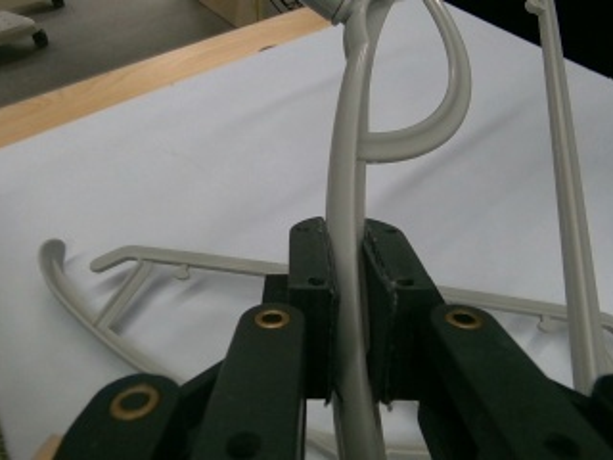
The thin bar at 349,288 — depth? Reply in plain English.
Estimated at 0.092 m.

Can you measure the thin bar at 349,288 to pixel 98,240? Reply in plain English.
About 0.262 m, straight-line.

what is distance of pixel 98,240 to the camera
Reply in plain English.
Around 0.299 m.

What is the true 3D distance from pixel 227,252 to pixel 196,64? Reply in plain English.
Straight line: 0.291 m.

Which is closer to the camera if you compare pixel 14,100 and pixel 543,181? Reply in plain English.
Pixel 543,181 is nearer the lens.

What depth would a depth sensor at the camera report for pixel 196,64? Reply in plain English.
Close to 0.485 m.

Could you estimate how far pixel 227,252 is from the camera? Reply in plain English.
Maybe 0.297 m.

Check whether the distance from the camera to pixel 181,278 exceeds 0.1 m.
Yep.

